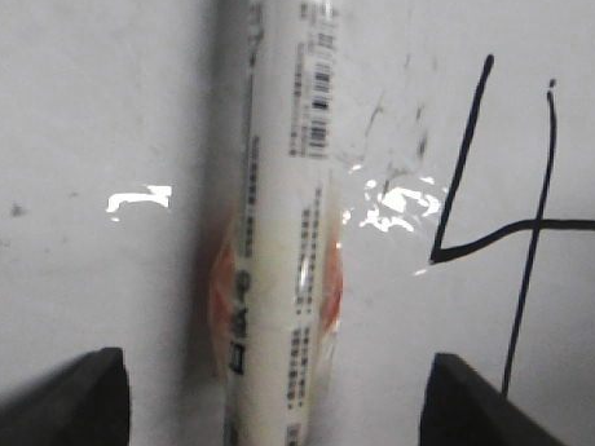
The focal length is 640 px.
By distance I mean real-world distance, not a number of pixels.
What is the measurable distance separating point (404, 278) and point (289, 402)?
0.174ft

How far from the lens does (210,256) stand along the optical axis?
13.1 centimetres

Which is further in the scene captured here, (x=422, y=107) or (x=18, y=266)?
(x=422, y=107)

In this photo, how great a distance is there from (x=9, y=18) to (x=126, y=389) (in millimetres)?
65

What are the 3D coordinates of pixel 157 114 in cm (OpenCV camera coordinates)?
(-2.6, -2.0, 11.9)

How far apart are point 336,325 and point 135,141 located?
6.1 centimetres

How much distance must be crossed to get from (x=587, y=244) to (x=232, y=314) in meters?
0.118

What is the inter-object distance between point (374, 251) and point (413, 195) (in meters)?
0.016

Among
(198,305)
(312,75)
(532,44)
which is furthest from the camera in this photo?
(532,44)

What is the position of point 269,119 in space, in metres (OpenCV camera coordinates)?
(-0.005, -0.018, 0.108)

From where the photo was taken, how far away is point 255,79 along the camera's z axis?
0.359 feet

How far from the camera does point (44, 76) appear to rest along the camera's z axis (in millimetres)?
109

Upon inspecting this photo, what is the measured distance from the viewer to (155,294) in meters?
0.127

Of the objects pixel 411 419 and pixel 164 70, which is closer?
pixel 164 70

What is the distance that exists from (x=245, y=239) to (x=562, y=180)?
0.340 feet

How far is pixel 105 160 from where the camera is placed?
117mm

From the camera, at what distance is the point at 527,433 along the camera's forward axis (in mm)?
88

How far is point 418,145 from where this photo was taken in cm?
15.0

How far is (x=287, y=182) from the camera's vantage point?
10.9 cm

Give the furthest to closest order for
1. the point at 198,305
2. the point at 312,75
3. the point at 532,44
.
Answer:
the point at 532,44 > the point at 198,305 > the point at 312,75

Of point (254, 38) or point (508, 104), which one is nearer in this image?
point (254, 38)

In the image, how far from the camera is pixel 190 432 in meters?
0.139

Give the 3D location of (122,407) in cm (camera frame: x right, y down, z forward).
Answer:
(-2.9, 3.1, 10.6)
